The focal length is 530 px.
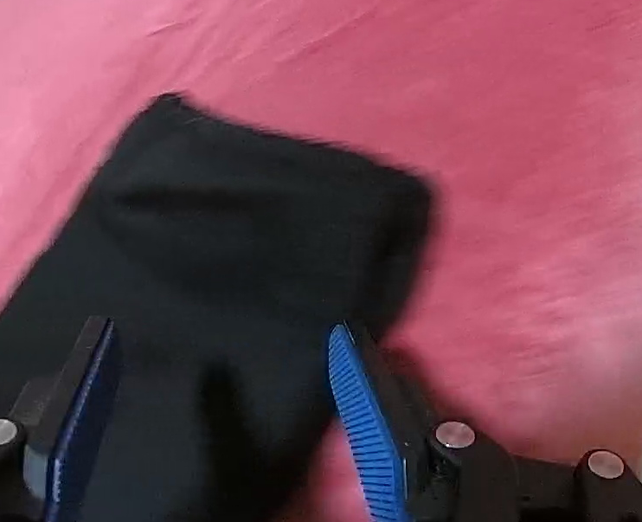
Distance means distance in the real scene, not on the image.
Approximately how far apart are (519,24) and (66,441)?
0.687 ft

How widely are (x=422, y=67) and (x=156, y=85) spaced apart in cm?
17.6

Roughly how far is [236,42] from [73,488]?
263 millimetres

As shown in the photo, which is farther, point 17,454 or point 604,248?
point 604,248

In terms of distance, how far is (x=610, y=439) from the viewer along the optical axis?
118mm

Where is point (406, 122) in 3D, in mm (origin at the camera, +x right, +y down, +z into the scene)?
(34, -52, 200)

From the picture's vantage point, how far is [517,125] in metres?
0.175

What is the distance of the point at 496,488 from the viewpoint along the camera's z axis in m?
0.073

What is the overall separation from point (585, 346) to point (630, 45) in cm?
11.0

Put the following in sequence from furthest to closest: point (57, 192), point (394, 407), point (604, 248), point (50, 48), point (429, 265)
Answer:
point (50, 48) > point (57, 192) > point (429, 265) > point (604, 248) > point (394, 407)

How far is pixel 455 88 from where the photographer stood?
0.195m

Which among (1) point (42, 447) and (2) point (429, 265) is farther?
(2) point (429, 265)

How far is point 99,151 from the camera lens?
0.300 m

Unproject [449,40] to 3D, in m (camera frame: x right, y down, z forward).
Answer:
(0.057, -0.090, 0.207)

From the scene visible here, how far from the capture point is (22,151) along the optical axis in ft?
1.174

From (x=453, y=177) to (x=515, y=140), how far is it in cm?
2.5

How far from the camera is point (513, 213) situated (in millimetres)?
162

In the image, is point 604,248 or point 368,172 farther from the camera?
point 368,172

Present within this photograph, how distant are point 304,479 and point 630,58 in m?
0.177

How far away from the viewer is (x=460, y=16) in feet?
0.687

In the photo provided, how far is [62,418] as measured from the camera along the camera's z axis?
77 mm

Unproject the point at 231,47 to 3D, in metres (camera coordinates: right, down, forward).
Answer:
(-0.049, -0.120, 0.281)

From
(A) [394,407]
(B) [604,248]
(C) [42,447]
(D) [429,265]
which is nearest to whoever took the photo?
(C) [42,447]
